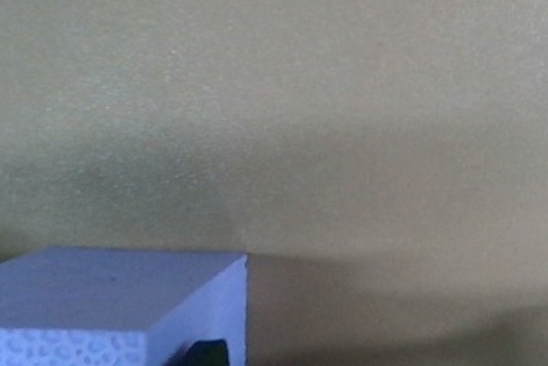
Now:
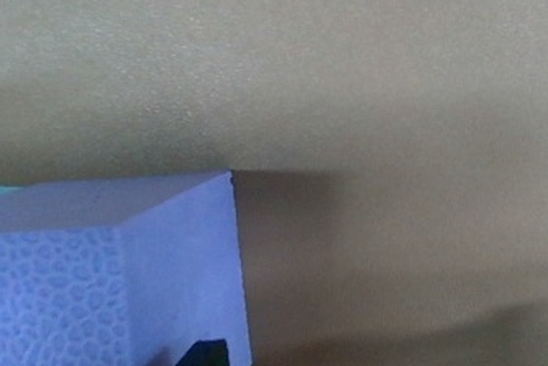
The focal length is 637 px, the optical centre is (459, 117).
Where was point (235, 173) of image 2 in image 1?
[250, 255]
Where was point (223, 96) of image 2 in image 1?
[240, 173]
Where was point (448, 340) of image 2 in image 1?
out of view
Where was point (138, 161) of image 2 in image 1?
[147, 233]
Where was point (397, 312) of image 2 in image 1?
out of view
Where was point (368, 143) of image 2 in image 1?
[383, 229]
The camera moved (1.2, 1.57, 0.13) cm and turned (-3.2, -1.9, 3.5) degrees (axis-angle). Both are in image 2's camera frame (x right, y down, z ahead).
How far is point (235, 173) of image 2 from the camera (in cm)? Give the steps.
Same point in image 1: (250, 255)
Lens distortion: small
Without the rotation = (250, 255) rotated by (3.2, 1.9, -3.5) degrees = (283, 229)
Parallax in y = 229 − 173 = 56 px
Pixels from centre = 229 − 117 = 112 px
Depth = (focal length × move down − pixels from centre × move ahead) ÷ parallax = (637 × 1.57 − 112 × 0.13) ÷ 56 = (1000.09 − 14.56) ÷ 56 = 985.53 ÷ 56 = 17.6 cm
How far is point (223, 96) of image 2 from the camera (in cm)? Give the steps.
Same point in image 1: (240, 173)
Lens distortion: small
Without the rotation = (240, 173) rotated by (3.2, 1.9, -3.5) degrees = (267, 149)
Parallax in y = 149 − 96 = 53 px
Pixels from centre = 149 − 117 = 32 px
Depth = (focal length × move down − pixels from centre × move ahead) ÷ parallax = (637 × 1.57 − 32 × 0.13) ÷ 53 = (1000.09 − 4.16) ÷ 53 = 995.93 ÷ 53 = 18.8 cm
